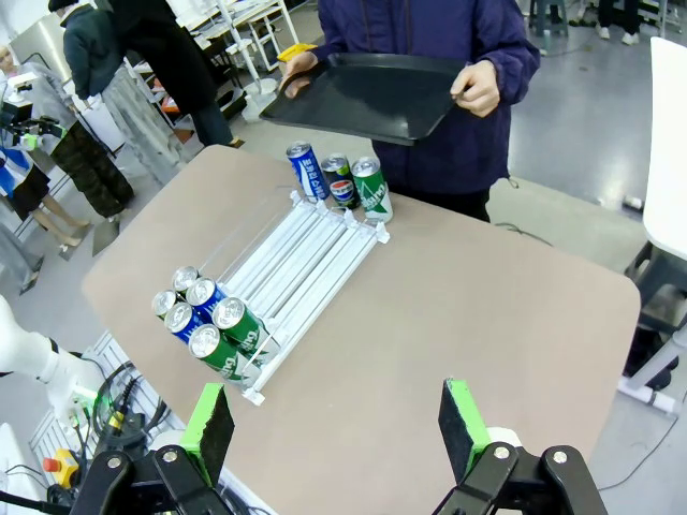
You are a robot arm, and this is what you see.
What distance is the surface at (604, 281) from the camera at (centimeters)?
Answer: 54.8cm
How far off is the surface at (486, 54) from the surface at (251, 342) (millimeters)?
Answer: 637mm
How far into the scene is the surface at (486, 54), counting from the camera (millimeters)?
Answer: 604mm
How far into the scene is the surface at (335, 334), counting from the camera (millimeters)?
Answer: 634mm
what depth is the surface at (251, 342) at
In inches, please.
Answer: 22.1in
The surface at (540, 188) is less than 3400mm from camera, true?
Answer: yes
